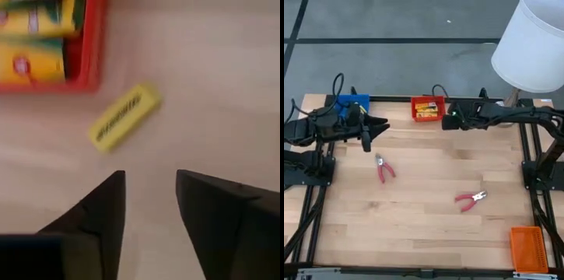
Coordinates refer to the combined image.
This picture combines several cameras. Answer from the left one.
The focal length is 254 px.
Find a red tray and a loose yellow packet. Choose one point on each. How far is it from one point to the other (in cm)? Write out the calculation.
Red tray: at (89, 74), depth ≈ 17.7 cm
Loose yellow packet: at (124, 116), depth ≈ 18.3 cm
Offset across the image ≈ 3.8 cm
Depth offset = 18.3 - 17.7 = 0.6 cm
Total distance = sqrt(offset across the image^2 + depth offset^2) = sqrt(3.8^2 + 0.6^2) = 3.8 cm
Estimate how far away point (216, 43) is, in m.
0.18
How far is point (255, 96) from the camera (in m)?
0.17
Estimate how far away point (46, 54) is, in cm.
18.3
